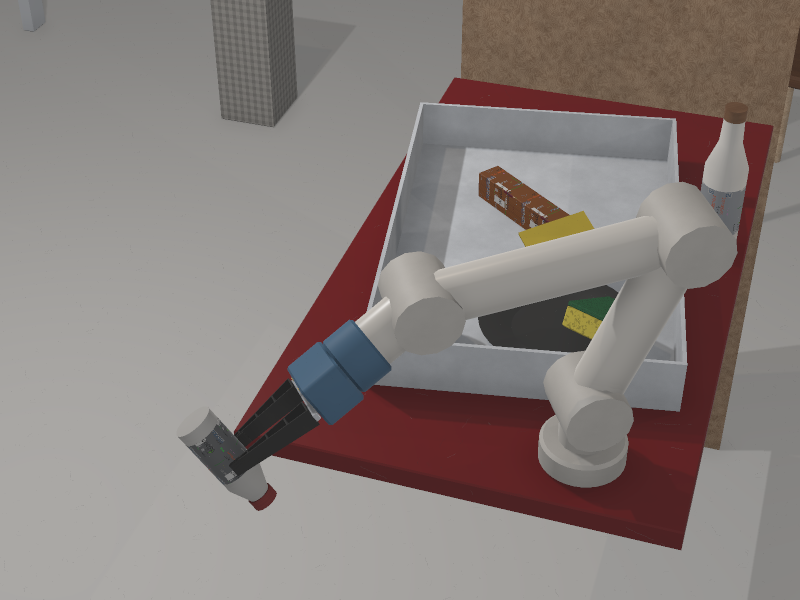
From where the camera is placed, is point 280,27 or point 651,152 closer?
point 651,152

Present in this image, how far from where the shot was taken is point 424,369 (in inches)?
67.22

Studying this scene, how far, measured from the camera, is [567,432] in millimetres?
1532

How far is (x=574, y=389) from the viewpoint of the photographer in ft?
5.044

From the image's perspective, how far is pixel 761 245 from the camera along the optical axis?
3.377m

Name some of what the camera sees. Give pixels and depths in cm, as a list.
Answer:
- bottle (222,454): 147.5 cm

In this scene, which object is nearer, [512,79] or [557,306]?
[557,306]

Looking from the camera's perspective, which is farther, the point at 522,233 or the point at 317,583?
the point at 317,583

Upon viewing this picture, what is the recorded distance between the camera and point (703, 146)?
7.209 ft

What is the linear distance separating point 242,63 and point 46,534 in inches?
62.85

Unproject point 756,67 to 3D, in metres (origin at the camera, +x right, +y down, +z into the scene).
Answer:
(0.598, -0.390, 2.288)

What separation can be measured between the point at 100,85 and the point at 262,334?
131.5 cm

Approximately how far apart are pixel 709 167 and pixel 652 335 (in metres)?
0.468

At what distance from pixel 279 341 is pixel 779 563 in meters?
1.186

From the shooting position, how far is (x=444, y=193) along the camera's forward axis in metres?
2.084

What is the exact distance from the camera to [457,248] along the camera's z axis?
1.968 metres

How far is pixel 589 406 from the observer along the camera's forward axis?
4.971ft

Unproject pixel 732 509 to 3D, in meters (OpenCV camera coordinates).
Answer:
(0.649, 0.409, 2.664)
